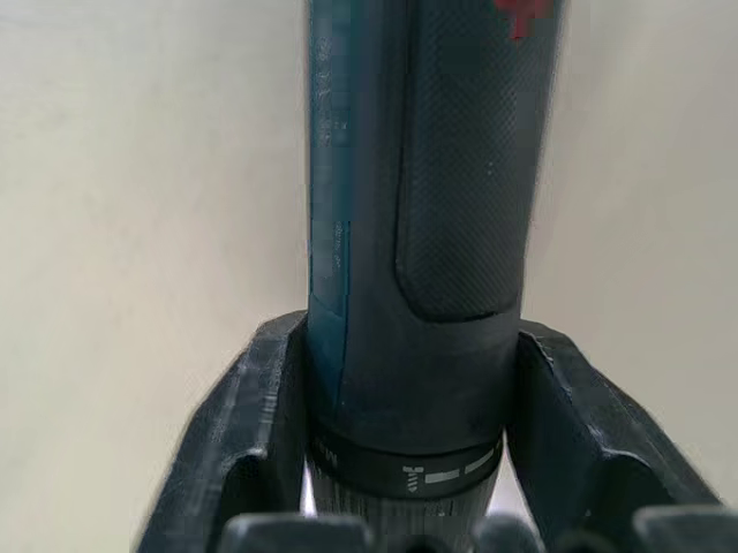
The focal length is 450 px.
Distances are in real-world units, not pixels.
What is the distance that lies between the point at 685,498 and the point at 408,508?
4.0 cm

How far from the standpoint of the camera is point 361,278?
64 mm

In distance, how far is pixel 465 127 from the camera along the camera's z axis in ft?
0.191

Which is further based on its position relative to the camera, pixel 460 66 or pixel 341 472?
pixel 341 472

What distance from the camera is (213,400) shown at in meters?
0.065

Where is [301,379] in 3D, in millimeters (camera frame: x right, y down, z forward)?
(-11, 18, 77)

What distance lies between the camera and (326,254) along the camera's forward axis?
2.65 inches

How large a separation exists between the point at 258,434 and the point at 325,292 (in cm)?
2.2

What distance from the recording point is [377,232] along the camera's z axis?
0.202 feet

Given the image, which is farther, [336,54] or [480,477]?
[480,477]

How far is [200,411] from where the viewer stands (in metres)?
0.064

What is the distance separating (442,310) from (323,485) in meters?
0.043

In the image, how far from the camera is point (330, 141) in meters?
0.062

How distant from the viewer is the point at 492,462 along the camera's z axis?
0.082m

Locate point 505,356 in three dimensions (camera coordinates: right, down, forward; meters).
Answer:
(0.022, 0.014, 0.074)

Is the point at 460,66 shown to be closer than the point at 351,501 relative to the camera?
Yes

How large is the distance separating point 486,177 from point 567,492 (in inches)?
1.81

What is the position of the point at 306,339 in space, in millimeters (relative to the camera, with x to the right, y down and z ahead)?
(-11, 11, 78)

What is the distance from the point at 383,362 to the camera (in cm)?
6.8
